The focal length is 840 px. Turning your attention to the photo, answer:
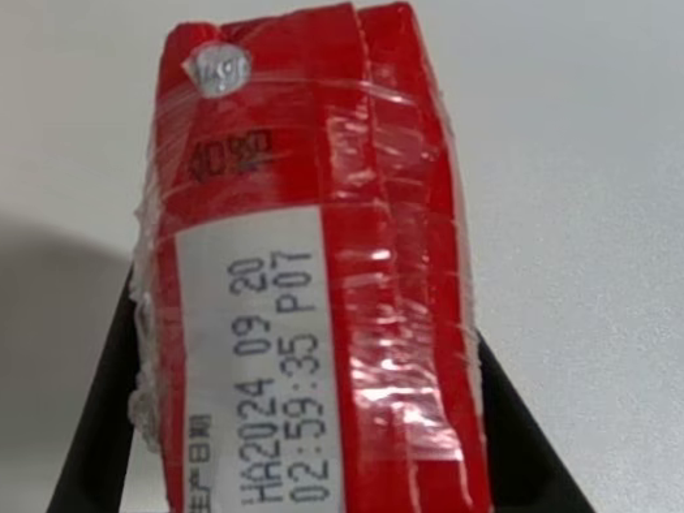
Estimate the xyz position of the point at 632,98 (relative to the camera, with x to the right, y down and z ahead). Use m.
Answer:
(0.074, -0.041, 0.231)

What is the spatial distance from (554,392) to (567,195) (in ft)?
0.16

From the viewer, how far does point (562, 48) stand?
232 mm

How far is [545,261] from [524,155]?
28 millimetres

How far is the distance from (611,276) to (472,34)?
0.07 m

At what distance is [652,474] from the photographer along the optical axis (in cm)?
20.6

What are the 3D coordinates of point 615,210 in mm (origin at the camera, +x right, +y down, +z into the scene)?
(67, -11, 222)

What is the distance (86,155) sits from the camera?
203 millimetres

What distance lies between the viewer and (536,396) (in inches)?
8.12

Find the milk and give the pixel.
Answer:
(312, 302)

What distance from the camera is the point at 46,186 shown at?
199 mm

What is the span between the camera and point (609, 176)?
22.4 centimetres

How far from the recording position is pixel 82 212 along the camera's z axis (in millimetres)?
199

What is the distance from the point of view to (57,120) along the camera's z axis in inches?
8.01
